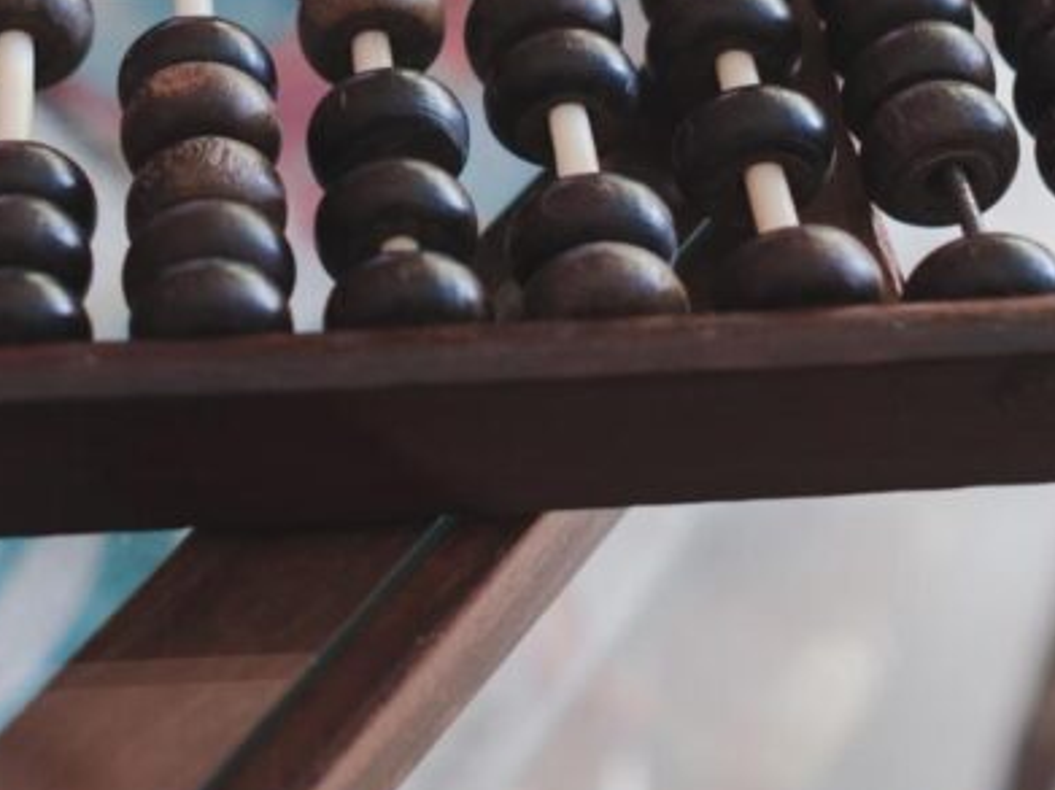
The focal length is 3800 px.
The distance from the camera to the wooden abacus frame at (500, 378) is 47 cm.
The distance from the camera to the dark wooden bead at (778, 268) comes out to 48 cm.
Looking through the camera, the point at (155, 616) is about 48 cm away.
